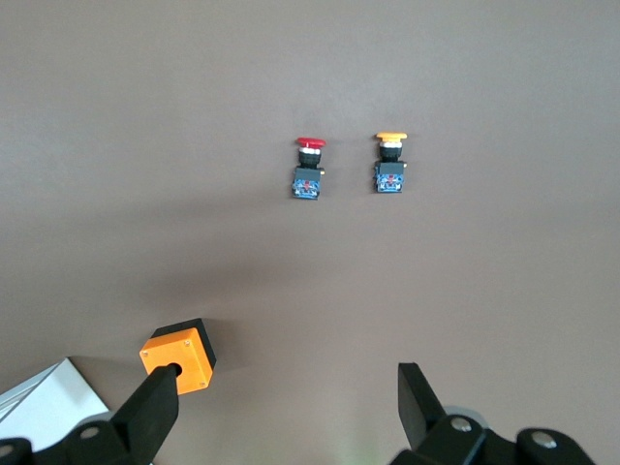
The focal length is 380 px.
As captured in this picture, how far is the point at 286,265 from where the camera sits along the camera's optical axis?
54.0cm

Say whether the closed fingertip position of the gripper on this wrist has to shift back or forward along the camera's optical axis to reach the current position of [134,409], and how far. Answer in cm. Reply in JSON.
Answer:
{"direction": "back", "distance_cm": 4.7}

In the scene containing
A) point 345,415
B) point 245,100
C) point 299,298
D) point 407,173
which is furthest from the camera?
point 345,415

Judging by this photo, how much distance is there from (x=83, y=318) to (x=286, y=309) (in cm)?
29.6

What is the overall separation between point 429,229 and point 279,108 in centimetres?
26.7

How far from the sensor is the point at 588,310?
57.9 centimetres

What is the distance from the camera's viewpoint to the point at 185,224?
519mm

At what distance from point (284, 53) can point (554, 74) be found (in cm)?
35.8

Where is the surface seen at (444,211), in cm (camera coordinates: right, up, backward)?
(18.7, 3.2, -53.1)

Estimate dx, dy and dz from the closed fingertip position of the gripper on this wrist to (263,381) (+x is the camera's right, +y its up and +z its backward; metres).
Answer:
(-0.066, -0.170, -0.419)

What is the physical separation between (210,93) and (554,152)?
1.557 feet

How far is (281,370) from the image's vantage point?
22.80 inches

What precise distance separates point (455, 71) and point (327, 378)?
479 mm

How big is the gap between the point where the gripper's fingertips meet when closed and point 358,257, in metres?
0.387

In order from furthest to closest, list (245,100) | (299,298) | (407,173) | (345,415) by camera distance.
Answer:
(345,415)
(299,298)
(407,173)
(245,100)

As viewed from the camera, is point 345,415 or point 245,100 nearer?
point 245,100

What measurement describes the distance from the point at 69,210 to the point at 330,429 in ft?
1.689

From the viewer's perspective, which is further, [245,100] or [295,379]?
[295,379]

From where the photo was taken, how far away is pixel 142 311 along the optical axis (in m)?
0.546

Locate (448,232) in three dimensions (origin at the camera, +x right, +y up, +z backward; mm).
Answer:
(195, 3, -538)

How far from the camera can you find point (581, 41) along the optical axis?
483mm

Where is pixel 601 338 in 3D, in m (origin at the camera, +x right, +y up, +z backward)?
(0.460, -0.167, -0.592)

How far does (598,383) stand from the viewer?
611 millimetres

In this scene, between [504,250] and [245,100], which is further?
[504,250]

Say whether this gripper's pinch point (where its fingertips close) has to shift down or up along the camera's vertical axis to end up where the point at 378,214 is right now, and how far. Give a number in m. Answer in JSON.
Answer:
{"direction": "up", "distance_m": 0.087}

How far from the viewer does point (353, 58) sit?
0.478 meters

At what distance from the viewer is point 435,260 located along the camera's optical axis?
0.548m
